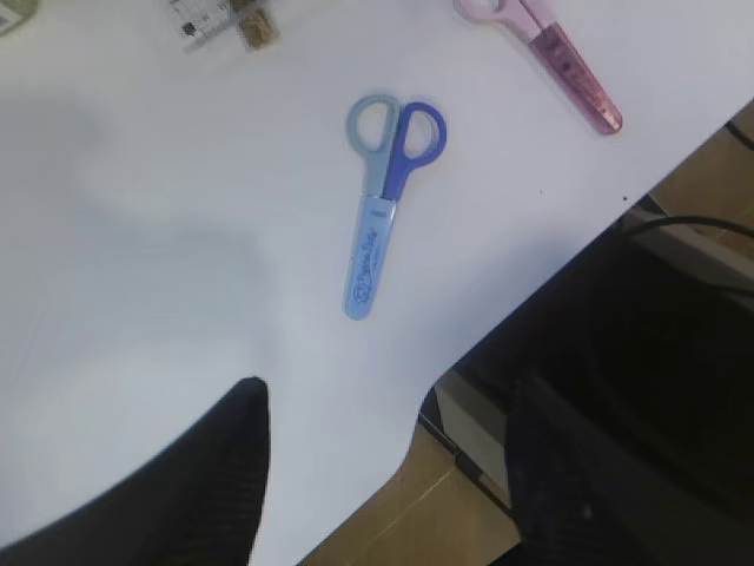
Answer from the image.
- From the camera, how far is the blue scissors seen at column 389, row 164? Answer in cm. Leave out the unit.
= 30.9
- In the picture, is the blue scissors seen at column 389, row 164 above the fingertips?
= yes
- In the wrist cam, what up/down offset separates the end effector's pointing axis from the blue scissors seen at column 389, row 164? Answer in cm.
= 1.1 up
